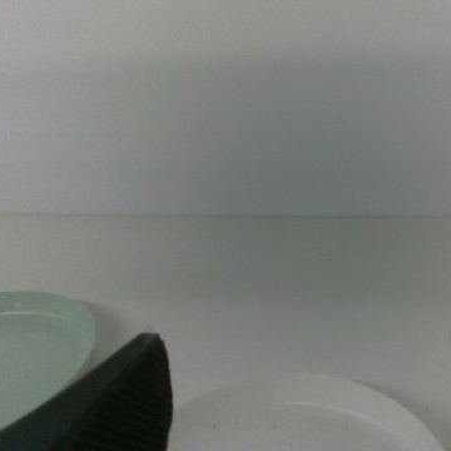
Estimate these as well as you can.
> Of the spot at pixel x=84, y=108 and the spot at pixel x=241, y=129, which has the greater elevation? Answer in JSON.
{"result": "spot at pixel x=84, y=108"}
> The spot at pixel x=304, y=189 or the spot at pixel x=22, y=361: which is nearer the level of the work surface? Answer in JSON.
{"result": "spot at pixel x=22, y=361"}
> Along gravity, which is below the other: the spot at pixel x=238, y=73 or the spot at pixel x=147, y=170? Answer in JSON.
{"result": "spot at pixel x=147, y=170"}
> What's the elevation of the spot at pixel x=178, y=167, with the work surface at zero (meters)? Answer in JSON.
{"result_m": 0.062}
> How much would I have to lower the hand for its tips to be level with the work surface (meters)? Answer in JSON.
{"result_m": 0.183}
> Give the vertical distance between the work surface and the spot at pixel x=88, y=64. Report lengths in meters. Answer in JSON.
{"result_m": 0.179}
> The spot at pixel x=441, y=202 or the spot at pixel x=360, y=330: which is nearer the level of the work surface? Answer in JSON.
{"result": "spot at pixel x=360, y=330"}
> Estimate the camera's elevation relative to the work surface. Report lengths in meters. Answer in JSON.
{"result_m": 0.261}
